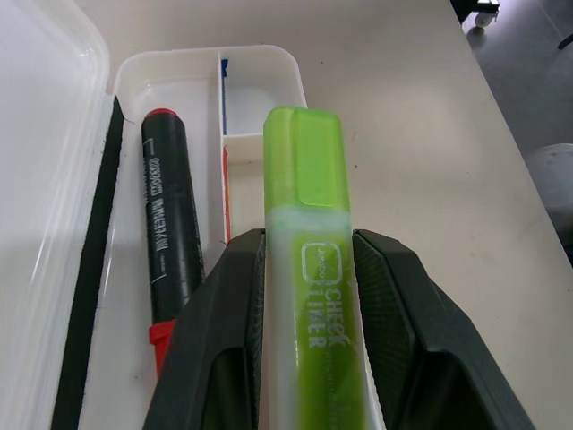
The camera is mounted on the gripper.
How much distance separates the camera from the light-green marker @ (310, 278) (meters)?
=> 0.087 m
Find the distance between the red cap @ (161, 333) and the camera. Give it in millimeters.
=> 103 mm
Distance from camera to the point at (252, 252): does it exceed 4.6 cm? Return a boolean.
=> true
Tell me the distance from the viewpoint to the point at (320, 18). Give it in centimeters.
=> 21.3 cm
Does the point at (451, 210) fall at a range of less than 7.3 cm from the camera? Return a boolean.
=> false
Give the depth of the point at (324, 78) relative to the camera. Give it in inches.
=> 7.2 in
